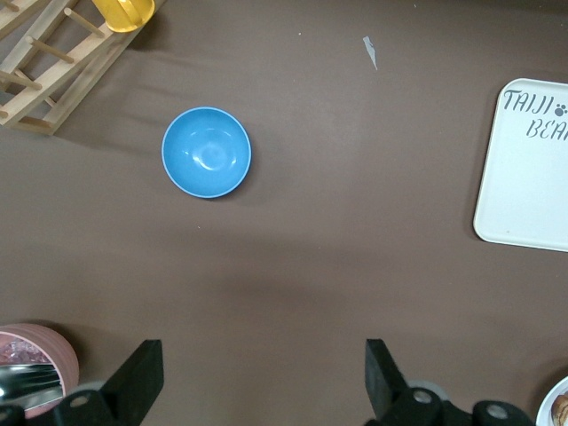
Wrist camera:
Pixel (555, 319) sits 595 millimeters from the camera.
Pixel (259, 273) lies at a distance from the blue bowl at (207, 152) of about 221 millimeters.
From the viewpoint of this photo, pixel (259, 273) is 590 millimeters away.
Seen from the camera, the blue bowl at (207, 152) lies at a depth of 552 millimeters.
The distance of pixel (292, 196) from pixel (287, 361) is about 293 millimeters.
